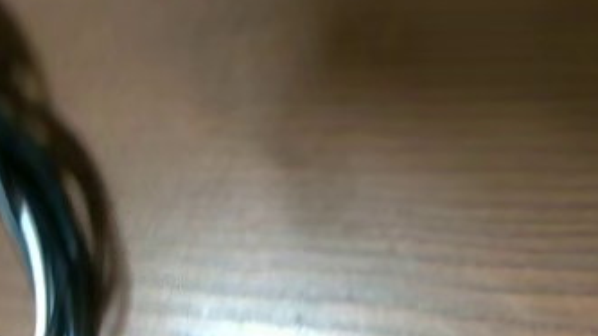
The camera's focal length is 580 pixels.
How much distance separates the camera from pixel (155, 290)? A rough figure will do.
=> Approximately 19 cm
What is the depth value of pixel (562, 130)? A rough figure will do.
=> Approximately 17 cm
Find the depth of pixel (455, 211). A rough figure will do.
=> Approximately 18 cm
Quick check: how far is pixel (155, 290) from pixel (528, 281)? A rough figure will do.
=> Approximately 12 cm
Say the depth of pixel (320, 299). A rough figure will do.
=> Approximately 18 cm
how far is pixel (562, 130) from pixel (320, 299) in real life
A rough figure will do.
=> Approximately 9 cm
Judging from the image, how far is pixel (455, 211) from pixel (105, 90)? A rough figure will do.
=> Approximately 12 cm
